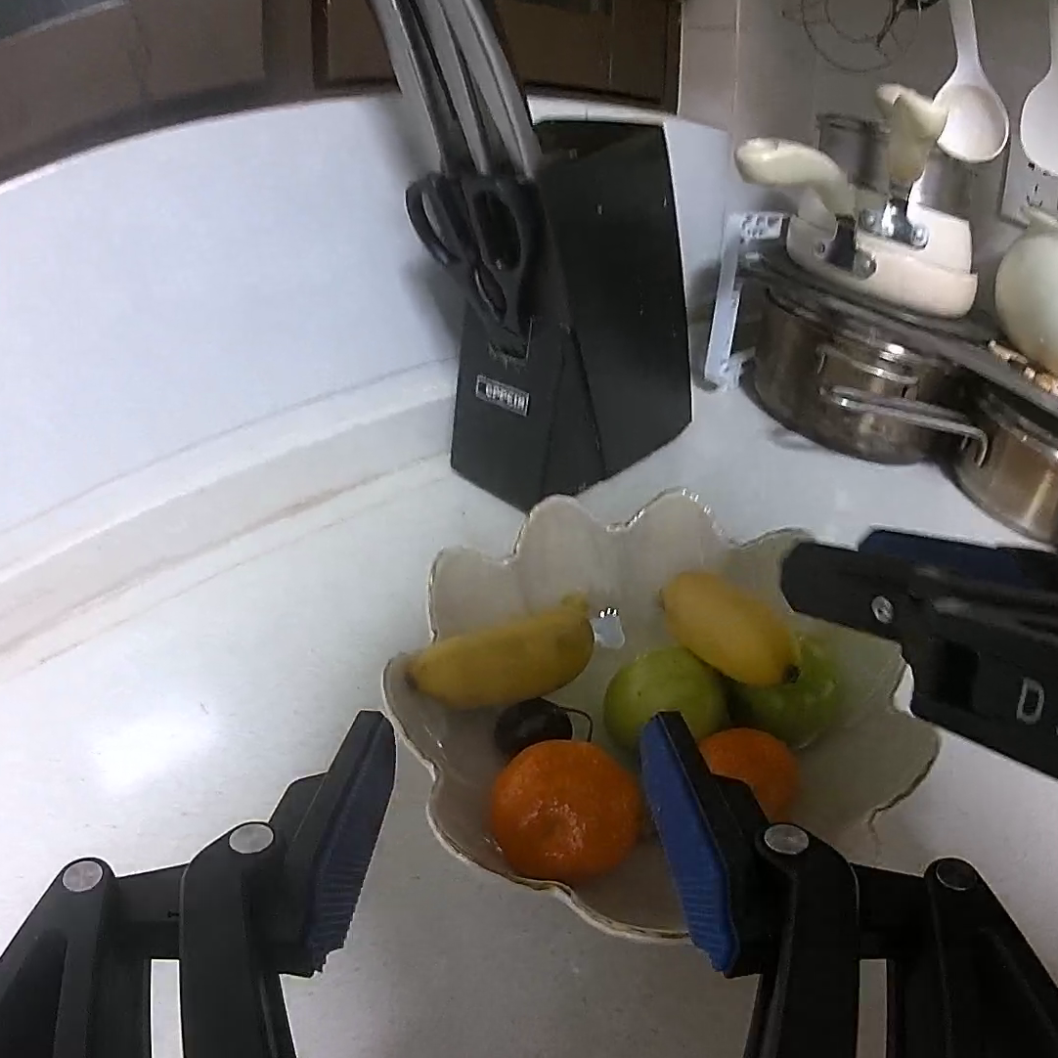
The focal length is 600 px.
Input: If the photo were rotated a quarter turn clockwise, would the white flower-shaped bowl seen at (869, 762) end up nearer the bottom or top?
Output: bottom
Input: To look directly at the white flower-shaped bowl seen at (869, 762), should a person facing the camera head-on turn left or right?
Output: left
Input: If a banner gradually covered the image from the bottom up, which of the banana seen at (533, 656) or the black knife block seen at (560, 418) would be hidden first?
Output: the banana
